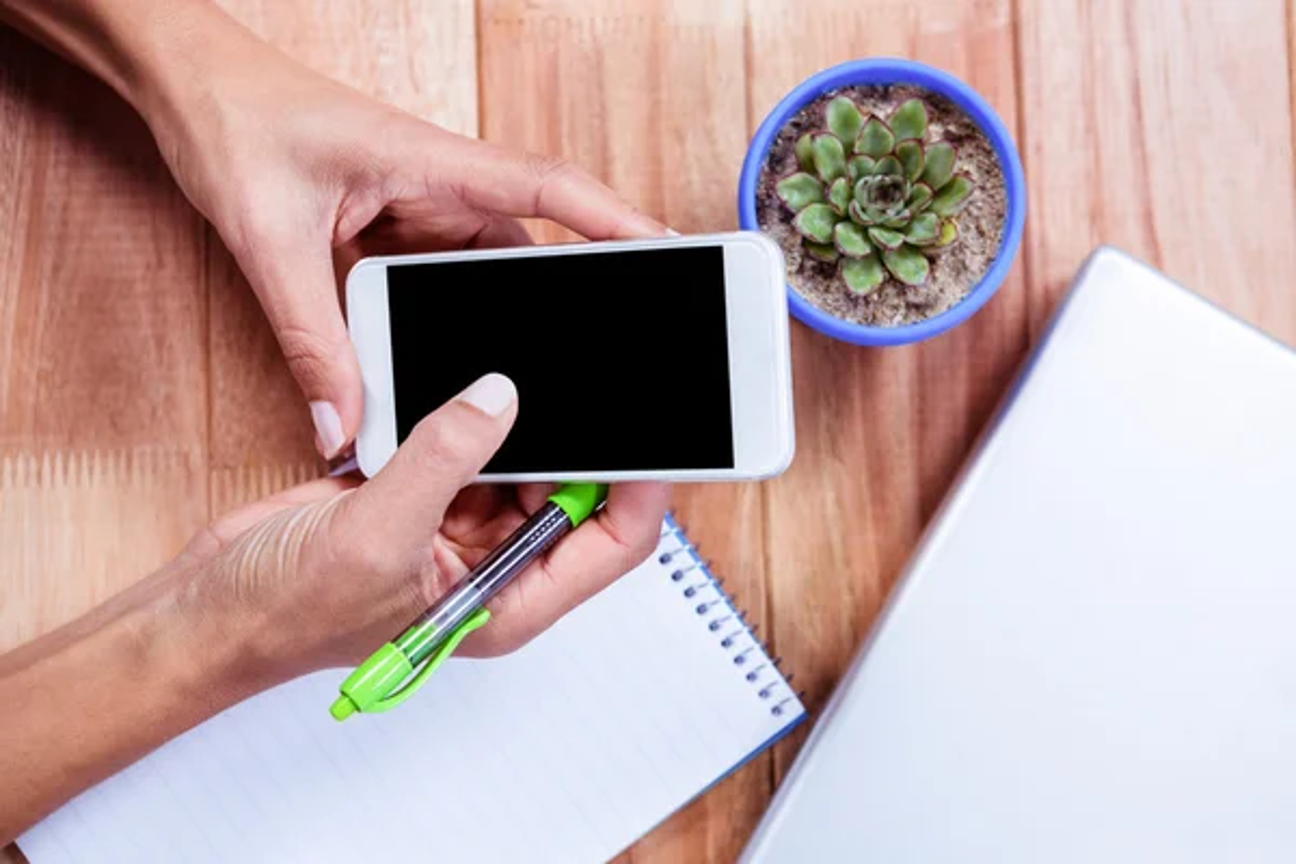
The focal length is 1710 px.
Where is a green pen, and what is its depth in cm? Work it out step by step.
Location: (461, 608)
Edges: (333, 718), (601, 484)
Size in the image = √((601 − 333)² + (718 − 484)²) = 356 px
Real size ≈ 11.0 cm
Distance from the camera = focal length × real size / size in the image = 1710 × 11.0 / 356 = 52.8 cm
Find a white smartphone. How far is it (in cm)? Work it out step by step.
Location: (588, 353)
Edges: (351, 335), (787, 370)
Size in the image = √((787 − 351)² + (370 − 335)²) = 437 px
Real size ≈ 13.9 cm
Distance from the camera = focal length × real size / size in the image = 1710 × 13.9 / 437 = 54.4 cm
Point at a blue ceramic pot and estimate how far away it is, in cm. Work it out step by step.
Location: (936, 87)
Edges: (843, 63), (951, 327)
Size in the image = √((951 − 843)² + (327 − 63)²) = 285 px
Real size ≈ 9.4 cm
Distance from the camera = focal length × real size / size in the image = 1710 × 9.4 / 285 = 56.4 cm
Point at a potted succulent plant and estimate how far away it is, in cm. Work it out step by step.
Location: (886, 199)
Edges: (817, 76), (953, 325)
Size in the image = √((953 − 817)² + (325 − 76)²) = 284 px
Real size ≈ 9.4 cm
Distance from the camera = focal length × real size / size in the image = 1710 × 9.4 / 284 = 56.6 cm
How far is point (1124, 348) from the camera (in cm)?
55.3
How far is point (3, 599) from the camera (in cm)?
63.3
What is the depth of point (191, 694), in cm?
57.2
